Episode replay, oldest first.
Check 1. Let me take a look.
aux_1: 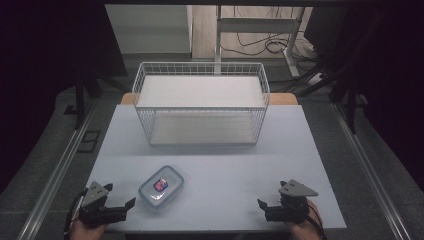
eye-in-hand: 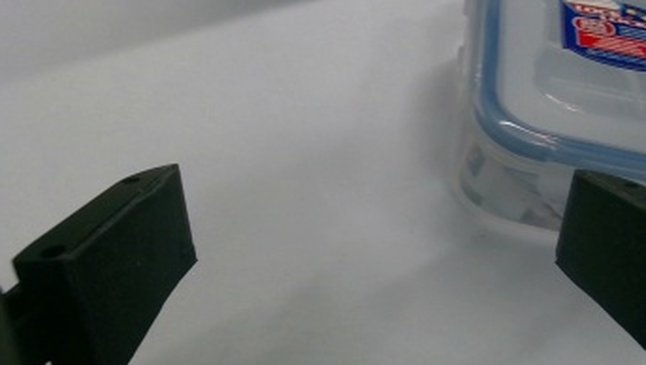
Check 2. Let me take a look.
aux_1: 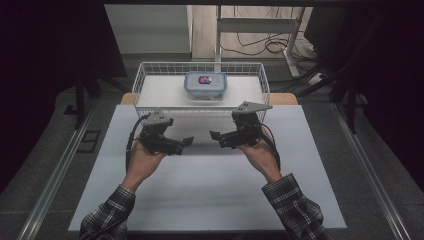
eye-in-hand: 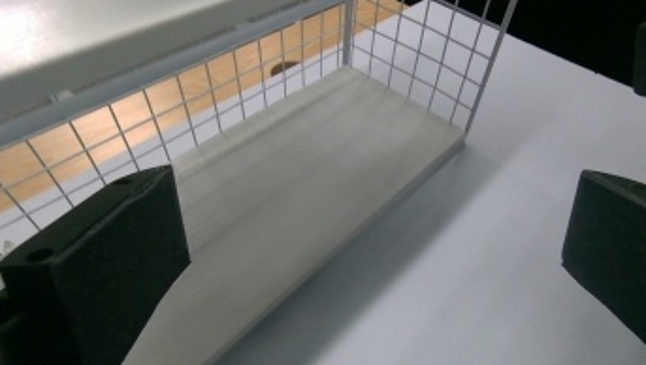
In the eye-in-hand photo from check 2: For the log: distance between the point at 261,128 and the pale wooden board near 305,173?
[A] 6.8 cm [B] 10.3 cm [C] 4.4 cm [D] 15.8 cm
[A] 6.8 cm
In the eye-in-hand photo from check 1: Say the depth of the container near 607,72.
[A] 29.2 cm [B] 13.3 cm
[B] 13.3 cm
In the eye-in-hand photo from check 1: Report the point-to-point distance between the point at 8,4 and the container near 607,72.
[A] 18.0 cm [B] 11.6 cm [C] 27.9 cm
[C] 27.9 cm
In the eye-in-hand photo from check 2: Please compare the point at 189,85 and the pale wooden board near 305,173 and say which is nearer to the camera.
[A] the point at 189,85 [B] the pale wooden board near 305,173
[B] the pale wooden board near 305,173
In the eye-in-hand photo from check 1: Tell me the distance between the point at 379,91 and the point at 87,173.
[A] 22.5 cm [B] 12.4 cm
[B] 12.4 cm
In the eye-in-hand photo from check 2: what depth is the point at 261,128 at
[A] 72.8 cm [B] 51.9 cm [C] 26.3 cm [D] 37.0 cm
[D] 37.0 cm
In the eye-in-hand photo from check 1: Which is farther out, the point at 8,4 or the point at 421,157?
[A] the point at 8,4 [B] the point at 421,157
[A] the point at 8,4
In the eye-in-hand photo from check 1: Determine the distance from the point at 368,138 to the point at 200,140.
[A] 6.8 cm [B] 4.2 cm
[A] 6.8 cm
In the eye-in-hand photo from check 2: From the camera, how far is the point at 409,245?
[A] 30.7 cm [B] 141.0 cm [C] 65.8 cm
[A] 30.7 cm
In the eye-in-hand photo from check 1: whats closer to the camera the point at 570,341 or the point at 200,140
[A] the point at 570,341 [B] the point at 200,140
[A] the point at 570,341
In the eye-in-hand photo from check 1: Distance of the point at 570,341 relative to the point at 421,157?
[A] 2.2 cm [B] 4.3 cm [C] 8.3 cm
[C] 8.3 cm
